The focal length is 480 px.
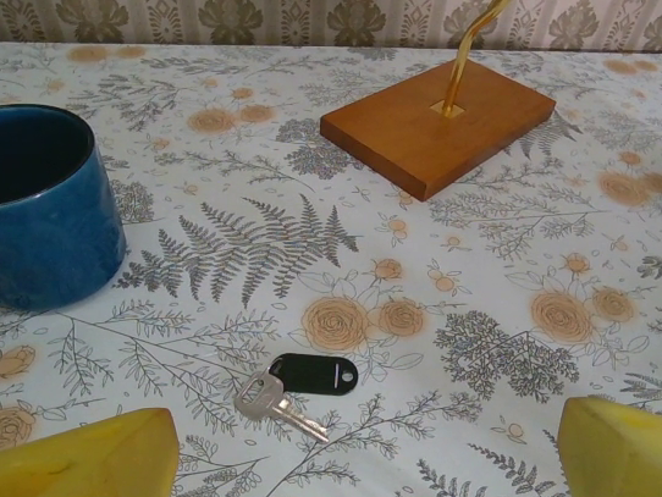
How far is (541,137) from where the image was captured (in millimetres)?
448

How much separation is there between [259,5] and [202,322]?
395 mm

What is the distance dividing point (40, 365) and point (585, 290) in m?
0.337

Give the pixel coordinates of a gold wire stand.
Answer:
[440, 123]

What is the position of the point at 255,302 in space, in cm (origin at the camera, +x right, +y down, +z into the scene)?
(-4.6, 3.3, 29.7)

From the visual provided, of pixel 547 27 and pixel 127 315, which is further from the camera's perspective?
pixel 547 27

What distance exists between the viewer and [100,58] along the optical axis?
1.637 ft

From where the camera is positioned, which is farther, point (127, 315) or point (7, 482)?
point (127, 315)

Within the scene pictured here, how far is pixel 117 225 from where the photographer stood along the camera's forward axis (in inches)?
11.65

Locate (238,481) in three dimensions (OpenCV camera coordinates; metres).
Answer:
(-0.043, 0.110, 0.224)

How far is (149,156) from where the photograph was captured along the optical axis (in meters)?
0.391

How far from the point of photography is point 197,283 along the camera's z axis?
304 mm

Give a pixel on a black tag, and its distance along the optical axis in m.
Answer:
(308, 377), 0.260 m

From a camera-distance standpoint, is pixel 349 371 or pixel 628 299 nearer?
pixel 349 371

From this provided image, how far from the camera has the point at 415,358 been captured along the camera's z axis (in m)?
0.274

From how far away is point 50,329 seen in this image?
277 millimetres

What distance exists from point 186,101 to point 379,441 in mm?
354

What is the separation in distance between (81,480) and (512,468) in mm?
222

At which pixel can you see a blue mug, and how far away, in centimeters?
(31, 203), 22.7 centimeters

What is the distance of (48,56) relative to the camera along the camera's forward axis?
0.493 m
